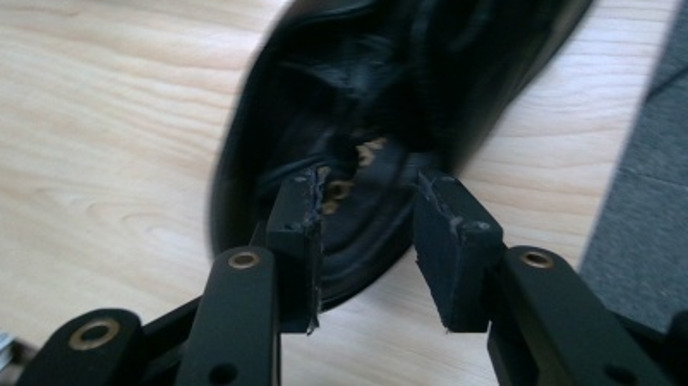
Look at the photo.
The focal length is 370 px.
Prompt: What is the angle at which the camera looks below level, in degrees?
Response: 73

